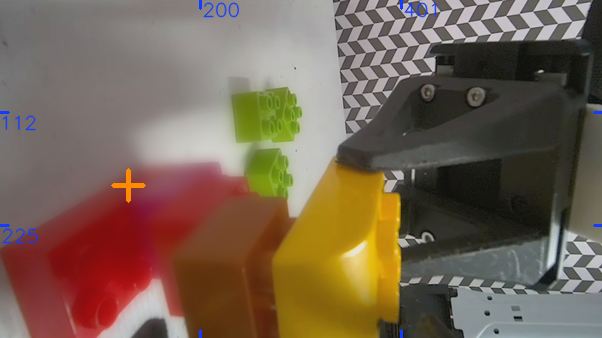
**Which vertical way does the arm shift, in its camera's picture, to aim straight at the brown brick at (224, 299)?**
Up

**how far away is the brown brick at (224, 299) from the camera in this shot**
8.2 centimetres

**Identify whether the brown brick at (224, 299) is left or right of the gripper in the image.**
Left

